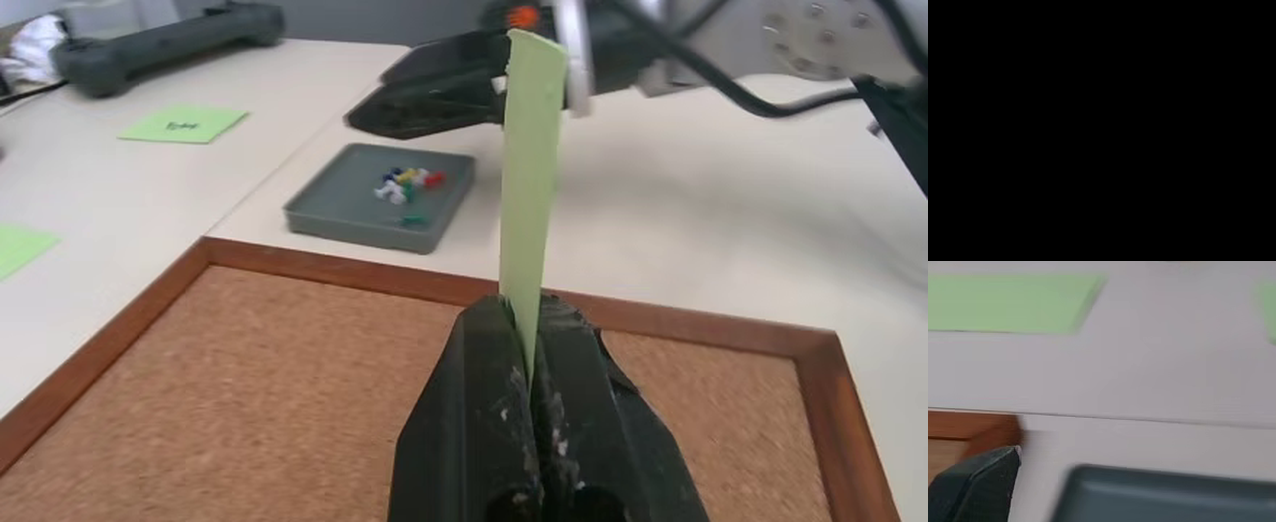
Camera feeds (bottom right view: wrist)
Compared with the spot at (1274, 337), is the spot at (1098, 476) farther from the camera? (Y/N) -> N.
Compared with the spot at (980, 431), is the spot at (1070, 316) farther from the camera? (Y/N) -> Y.
Compared with the spot at (1071, 308), is the spot at (1051, 510) farther from the camera? (Y/N) -> N.
Give an estimate of the distance between the spot at (1274, 337) and the spot at (1051, 510). I need it in cm. -> 19.4 cm.
I'd like to know the distance between the spot at (1071, 308) and the spot at (1098, 476). I need it in cm. -> 18.2 cm.
Now find how far the spot at (980, 431) is from the spot at (1070, 316). I need it in cm. -> 14.5 cm.
